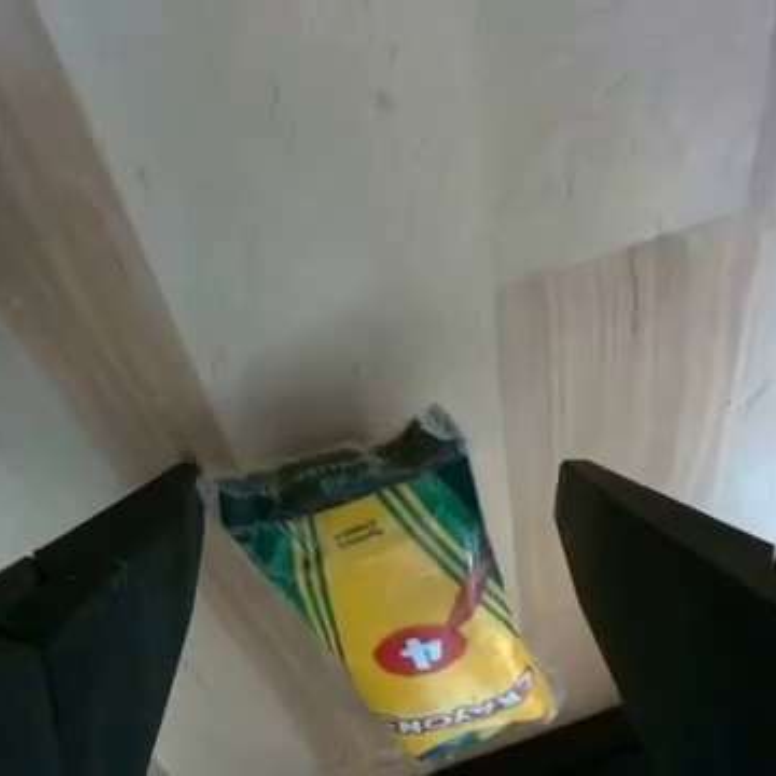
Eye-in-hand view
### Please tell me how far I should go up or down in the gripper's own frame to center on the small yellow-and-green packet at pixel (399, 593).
0.010 metres down

